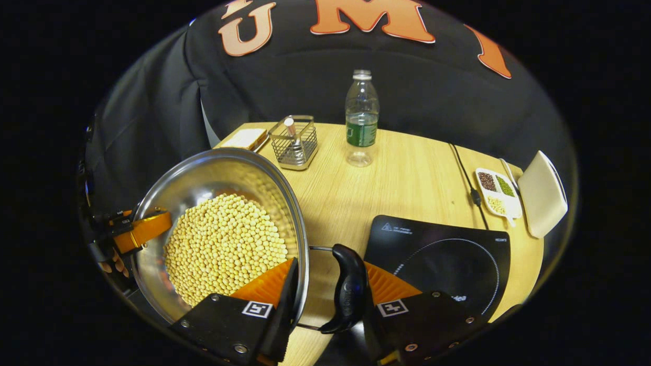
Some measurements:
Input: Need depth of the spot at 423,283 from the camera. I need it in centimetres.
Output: Its depth is about 16.1 cm.
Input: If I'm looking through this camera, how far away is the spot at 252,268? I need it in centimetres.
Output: The depth is 15.4 cm.
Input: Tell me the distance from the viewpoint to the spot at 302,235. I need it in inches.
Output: Its depth is about 4.4 in.
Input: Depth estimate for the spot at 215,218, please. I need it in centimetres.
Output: Around 19.3 cm.
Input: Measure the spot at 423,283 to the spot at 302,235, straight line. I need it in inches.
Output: Approximately 7.7 in.
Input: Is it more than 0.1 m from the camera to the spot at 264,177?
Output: yes
